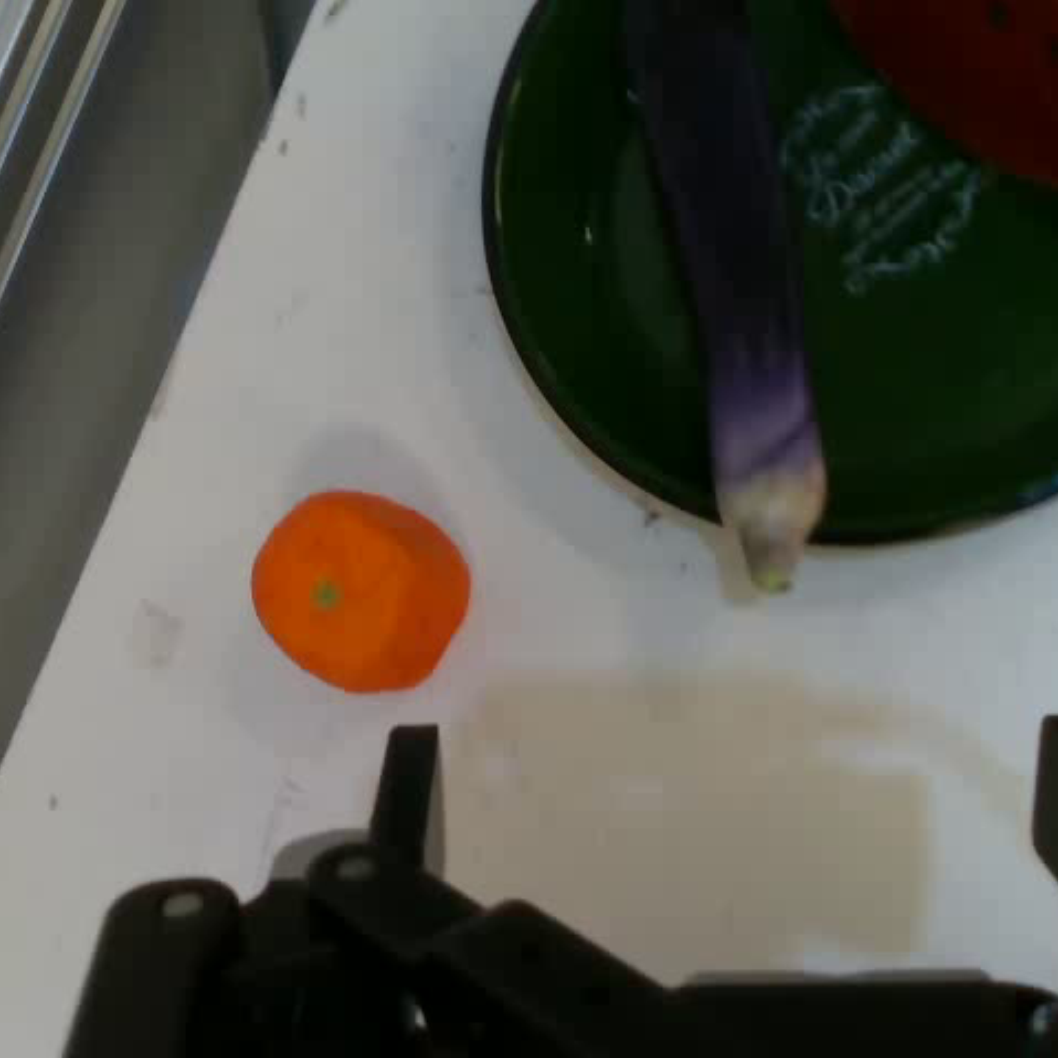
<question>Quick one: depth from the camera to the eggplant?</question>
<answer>approx. 39.7cm</answer>
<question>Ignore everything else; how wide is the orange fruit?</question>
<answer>approx. 6.6cm</answer>
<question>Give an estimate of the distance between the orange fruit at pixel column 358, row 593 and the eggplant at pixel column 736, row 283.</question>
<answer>approx. 14.5cm</answer>
